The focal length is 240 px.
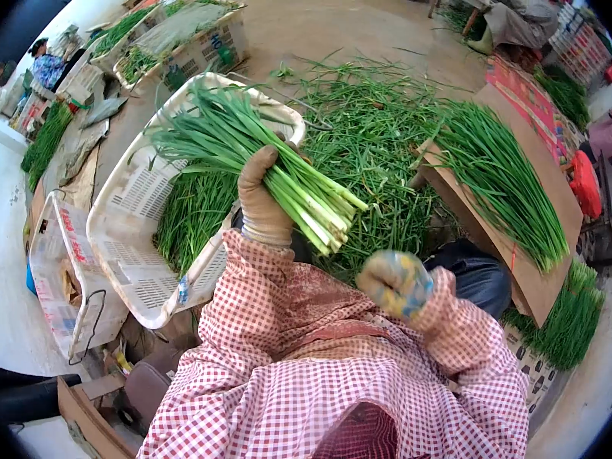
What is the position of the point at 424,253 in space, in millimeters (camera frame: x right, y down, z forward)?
(448, 91, 807)

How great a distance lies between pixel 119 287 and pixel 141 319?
0.12 m

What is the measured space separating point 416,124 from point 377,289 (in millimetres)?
880

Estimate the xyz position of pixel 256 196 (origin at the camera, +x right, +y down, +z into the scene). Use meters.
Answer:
(-0.058, -0.039, 0.271)

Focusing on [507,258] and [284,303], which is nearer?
[284,303]

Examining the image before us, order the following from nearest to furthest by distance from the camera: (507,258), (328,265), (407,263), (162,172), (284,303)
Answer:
(407,263) < (284,303) < (507,258) < (328,265) < (162,172)

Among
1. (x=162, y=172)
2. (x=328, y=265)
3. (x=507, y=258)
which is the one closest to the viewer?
(x=507, y=258)

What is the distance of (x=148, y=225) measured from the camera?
81.4 cm

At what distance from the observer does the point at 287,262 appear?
0.30 m

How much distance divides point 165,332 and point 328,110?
3.952 ft

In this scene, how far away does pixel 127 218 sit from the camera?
0.70 meters

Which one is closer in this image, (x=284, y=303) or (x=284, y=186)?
(x=284, y=186)

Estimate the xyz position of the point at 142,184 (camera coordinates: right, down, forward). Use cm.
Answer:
(-60.4, -16.5, 70.5)

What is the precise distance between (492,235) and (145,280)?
980mm

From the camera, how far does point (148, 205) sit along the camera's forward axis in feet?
2.55

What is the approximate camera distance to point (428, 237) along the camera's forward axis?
0.81 meters

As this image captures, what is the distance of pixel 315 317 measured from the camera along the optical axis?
0.39 metres

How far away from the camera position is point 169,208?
0.86m

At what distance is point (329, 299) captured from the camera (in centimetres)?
45.7

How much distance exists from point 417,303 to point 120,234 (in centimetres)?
92.7

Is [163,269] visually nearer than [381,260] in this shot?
No

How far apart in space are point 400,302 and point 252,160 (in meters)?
0.24

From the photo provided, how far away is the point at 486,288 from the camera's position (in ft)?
1.19
